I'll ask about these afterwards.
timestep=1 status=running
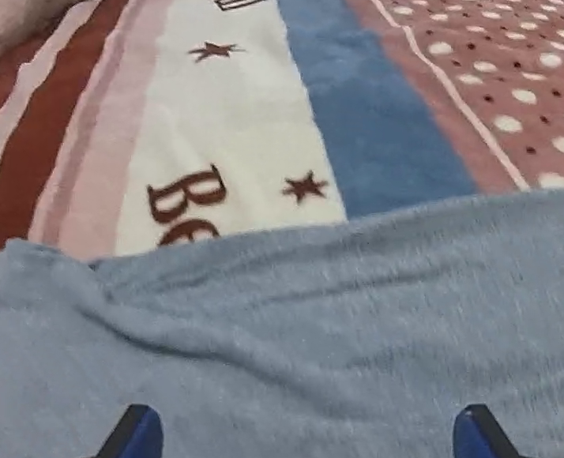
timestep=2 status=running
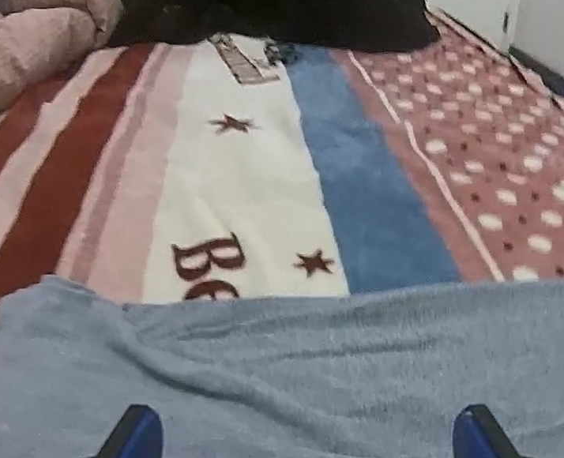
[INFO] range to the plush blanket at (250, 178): 418 millimeters.
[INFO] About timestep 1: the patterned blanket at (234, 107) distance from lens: 364 millimeters.
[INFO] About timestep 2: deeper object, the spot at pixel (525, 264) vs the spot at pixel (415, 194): The spot at pixel (415, 194).
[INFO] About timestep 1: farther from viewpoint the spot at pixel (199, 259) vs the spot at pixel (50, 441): The spot at pixel (199, 259).
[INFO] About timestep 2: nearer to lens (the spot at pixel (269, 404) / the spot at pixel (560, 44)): The spot at pixel (269, 404).
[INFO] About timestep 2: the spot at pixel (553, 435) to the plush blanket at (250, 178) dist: 310 millimeters.
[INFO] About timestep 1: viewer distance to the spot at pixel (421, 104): 328 millimeters.
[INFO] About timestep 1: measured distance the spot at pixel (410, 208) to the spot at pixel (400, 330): 74 millimeters.
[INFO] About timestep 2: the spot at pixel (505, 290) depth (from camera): 288 millimeters.
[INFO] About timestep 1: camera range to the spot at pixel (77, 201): 320 millimeters.
